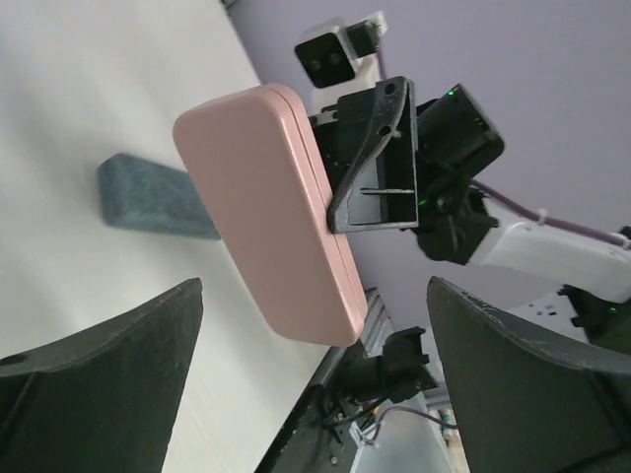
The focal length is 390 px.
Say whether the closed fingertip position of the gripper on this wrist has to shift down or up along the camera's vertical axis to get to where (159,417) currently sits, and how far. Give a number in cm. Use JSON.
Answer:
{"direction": "down", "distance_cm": 3.2}

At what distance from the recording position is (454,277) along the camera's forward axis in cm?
81.9

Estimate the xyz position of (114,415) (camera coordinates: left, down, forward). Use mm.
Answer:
(45, 39, 84)

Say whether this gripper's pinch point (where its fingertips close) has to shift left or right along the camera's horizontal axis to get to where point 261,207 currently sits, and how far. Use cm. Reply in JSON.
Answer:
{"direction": "left", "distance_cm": 2.9}

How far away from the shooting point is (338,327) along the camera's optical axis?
23.2 centimetres

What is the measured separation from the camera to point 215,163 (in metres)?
0.20

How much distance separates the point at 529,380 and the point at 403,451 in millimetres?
738

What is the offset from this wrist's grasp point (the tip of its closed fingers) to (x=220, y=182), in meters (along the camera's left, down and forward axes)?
(0.051, -0.048, 0.057)

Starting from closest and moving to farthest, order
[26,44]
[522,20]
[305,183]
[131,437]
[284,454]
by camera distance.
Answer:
[131,437], [305,183], [26,44], [284,454], [522,20]

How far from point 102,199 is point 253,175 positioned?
0.23 m

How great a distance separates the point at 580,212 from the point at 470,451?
782 mm

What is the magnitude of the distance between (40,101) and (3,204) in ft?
0.38

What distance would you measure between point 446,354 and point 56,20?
0.49 metres

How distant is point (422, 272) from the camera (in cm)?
85.7

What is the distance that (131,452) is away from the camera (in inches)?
3.63

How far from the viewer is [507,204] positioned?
1.328 feet

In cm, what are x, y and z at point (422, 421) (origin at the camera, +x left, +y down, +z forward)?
(-22.8, 40.1, 84.4)

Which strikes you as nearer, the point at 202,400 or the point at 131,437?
the point at 131,437

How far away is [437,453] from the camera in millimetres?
847

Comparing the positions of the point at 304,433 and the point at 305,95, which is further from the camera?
the point at 305,95

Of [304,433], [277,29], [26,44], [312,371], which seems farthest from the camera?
[277,29]

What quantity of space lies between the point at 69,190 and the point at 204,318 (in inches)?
7.07

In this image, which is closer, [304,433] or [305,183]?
[305,183]

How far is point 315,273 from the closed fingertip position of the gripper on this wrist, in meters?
0.07

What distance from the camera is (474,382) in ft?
0.34

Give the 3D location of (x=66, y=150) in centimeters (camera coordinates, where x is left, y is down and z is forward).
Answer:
(23.1, -8.2, 34.9)

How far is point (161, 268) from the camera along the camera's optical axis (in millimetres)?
392
